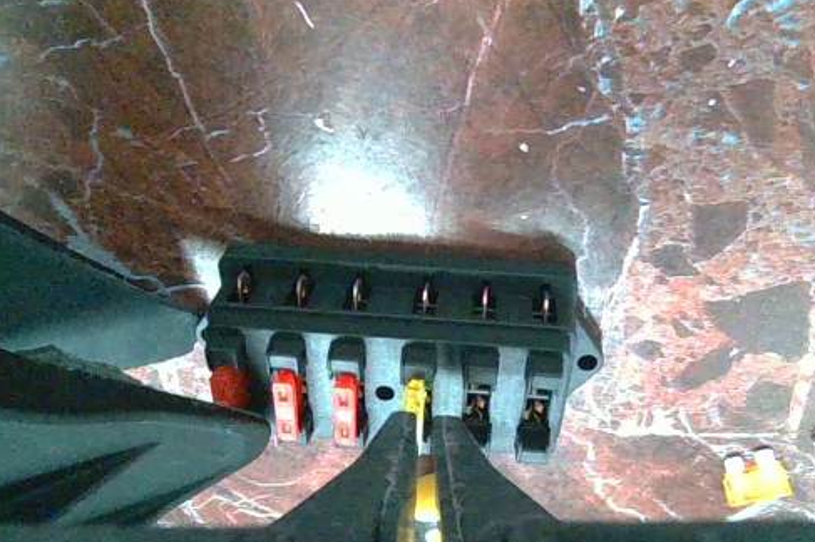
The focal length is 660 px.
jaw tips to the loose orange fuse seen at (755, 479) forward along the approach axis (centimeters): 1.7
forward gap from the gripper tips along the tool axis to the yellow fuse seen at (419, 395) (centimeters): 1.0
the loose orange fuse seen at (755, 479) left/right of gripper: right
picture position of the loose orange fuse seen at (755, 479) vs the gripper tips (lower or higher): lower
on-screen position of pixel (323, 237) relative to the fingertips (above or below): above
